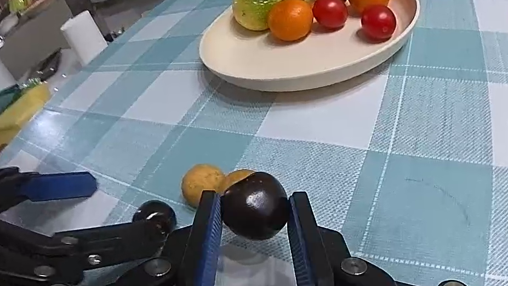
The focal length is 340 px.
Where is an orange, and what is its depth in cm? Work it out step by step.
Pixel: (290, 20)
Opposite edges: (267, 19), (313, 19)
Span in the image = 313 - 267 = 46 px
Physical span ≈ 4.0 cm
Depth = focal length · physical span / span in the image = 340 · 4.0 / 46 = 29.6 cm
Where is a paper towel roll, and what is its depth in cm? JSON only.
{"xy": [80, 32], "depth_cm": 61.9}
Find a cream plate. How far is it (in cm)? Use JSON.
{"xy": [251, 60], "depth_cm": 29.7}
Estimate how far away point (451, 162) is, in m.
0.159
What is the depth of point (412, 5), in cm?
24.8
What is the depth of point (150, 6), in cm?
228.1
